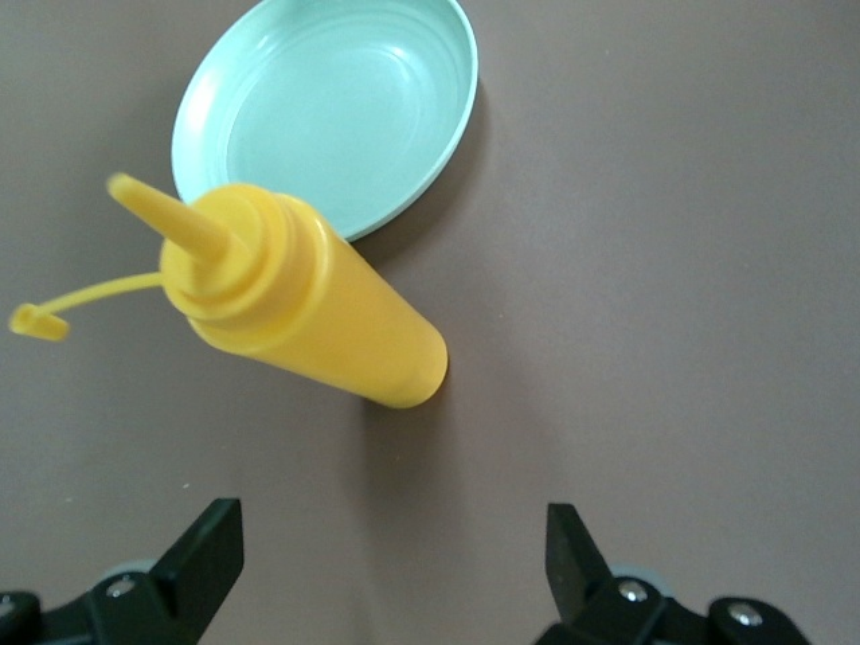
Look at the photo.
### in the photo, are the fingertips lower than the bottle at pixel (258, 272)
Yes.

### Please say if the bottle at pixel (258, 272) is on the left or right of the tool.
Relative to the gripper, the bottle at pixel (258, 272) is on the left.

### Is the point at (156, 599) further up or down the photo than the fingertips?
The point at (156, 599) is further down in the photo.

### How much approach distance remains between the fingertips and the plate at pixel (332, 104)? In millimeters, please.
The remaining forward travel before the fingers are even with the plate at pixel (332, 104) is 185 mm.

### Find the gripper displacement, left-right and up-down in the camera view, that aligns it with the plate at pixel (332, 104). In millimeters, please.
The in-plane displacement between the gripper axis and the plate at pixel (332, 104) amounts to 51 mm left and 179 mm up.

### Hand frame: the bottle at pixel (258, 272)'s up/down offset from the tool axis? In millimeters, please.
To bring the jaws onto the bottle at pixel (258, 272) vertically in the wrist view, the gripper should travel 76 mm up.

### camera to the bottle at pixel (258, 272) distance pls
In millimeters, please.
The camera's distance to the bottle at pixel (258, 272) comes out to 124 mm.

